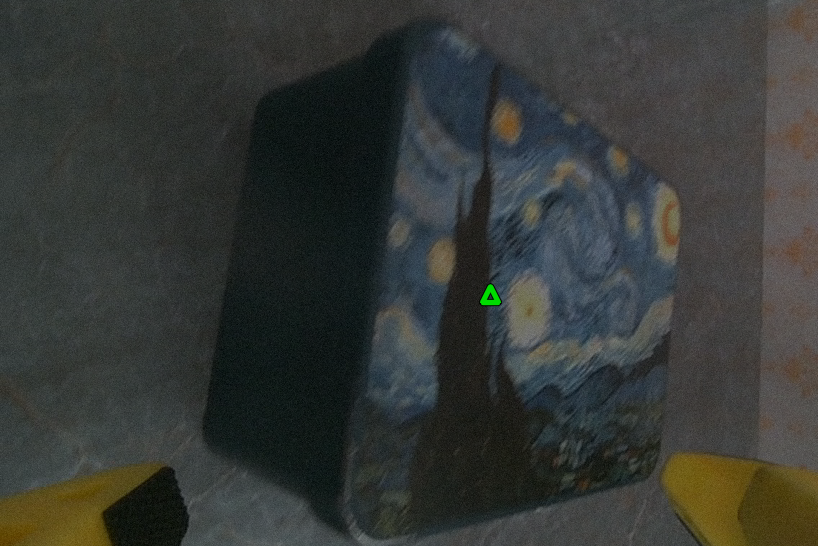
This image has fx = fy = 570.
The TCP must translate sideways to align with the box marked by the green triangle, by 0.3 inches right.
